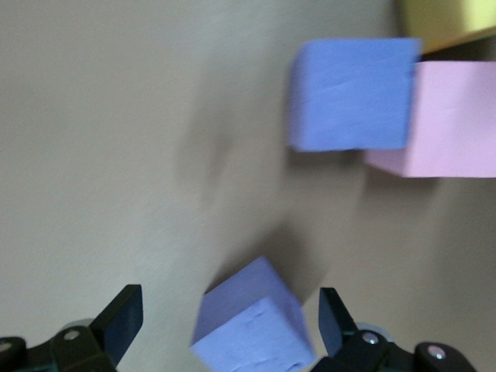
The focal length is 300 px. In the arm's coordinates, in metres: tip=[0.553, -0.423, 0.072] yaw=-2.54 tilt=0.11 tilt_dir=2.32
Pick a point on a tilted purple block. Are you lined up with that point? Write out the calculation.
Tilted purple block: pixel (251, 322)
Where the gripper would land: (236, 247)
Error right in the picture ≈ 0.011 m
Error up in the picture ≈ -0.027 m
Picture right, in the arm's axes = (cos(yaw), sin(yaw)) = (cos(-2.54), sin(-2.54)) = (-0.824, -0.566)
Picture up, in the arm's axes = (-sin(yaw), cos(yaw)) = (0.566, -0.824)
Move = error right · picture right + error up · picture up = 0.011 · (-0.824, -0.566) + (-0.027) · (0.566, -0.824) = (-0.024, 0.016) m
Goal = tip + move = (0.553, -0.423) + (-0.024, 0.016) = (0.529, -0.407) m
Distance to move = √((-0.024)² + 0.016²) = 0.029 m
Lined up (within 0.02 m)? 0.029 ≥ 0.02, so no
